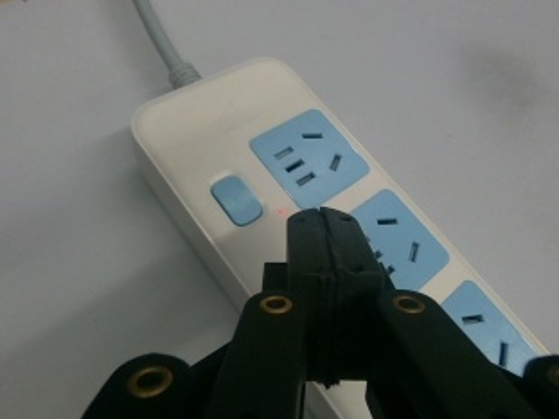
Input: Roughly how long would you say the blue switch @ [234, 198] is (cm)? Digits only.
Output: 2
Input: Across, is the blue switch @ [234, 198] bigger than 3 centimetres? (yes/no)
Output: no
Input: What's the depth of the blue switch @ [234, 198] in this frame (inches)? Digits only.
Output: 5
